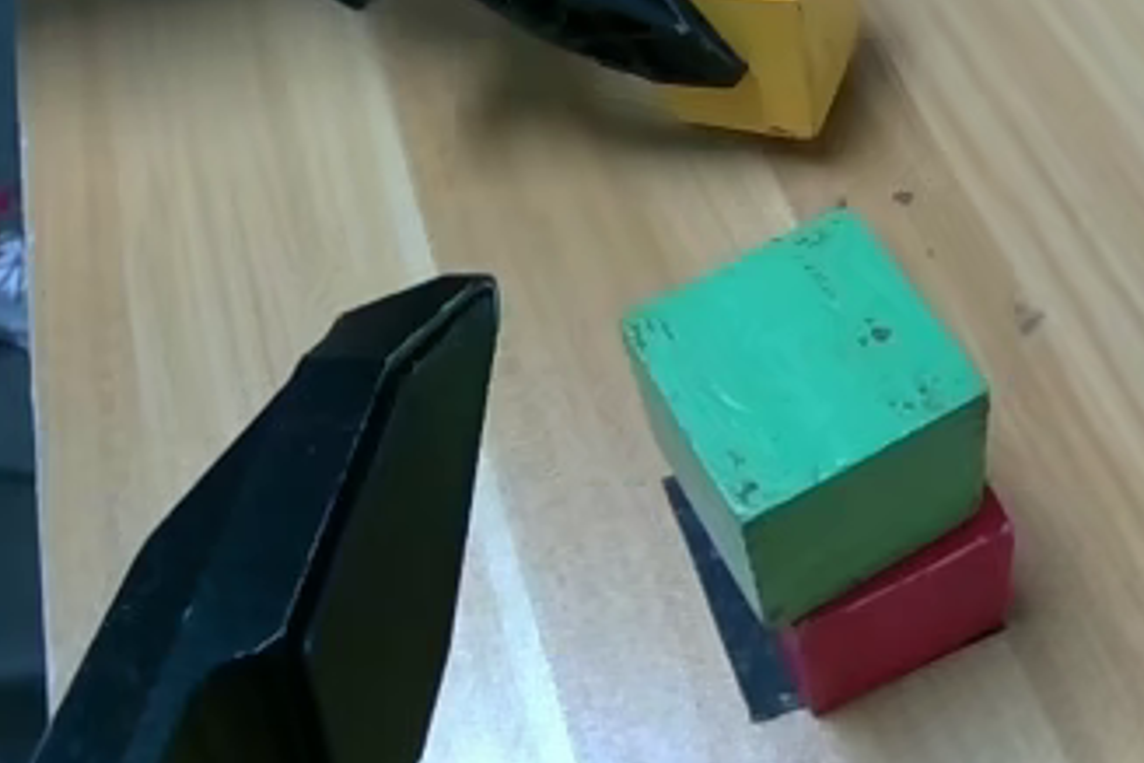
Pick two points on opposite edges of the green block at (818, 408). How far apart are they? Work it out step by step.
Physical span ≈ 5.3 cm
Edges: (735, 259), (901, 555)
Span in the image = √((901 - 735)² + (555 - 259)²) = 339 px
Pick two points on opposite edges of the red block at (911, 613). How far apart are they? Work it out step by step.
Physical span ≈ 4.4 cm
Edges: (801, 690), (1014, 542)
Span in the image = √((1014 - 801)² + (690 - 542)²) = 259 px
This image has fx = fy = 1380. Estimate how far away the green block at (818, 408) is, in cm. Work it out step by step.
Distance = focal length × physical span / span in the image = 1380 × 5.3 / 339 = 21.6 cm
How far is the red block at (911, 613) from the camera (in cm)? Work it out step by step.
Distance = focal length × physical span / span in the image = 1380 × 4.4 / 259 = 23.4 cm
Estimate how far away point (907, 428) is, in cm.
19.2
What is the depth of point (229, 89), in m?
0.358
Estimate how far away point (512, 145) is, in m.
0.336
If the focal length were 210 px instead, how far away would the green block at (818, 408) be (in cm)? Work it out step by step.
Distance = focal length × physical span / span in the image = 210 × 5.3 / 339 = 3.3 cm
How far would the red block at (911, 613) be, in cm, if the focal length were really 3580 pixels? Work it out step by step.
Distance = focal length × physical span / span in the image = 3580 × 4.4 / 259 = 60.8 cm
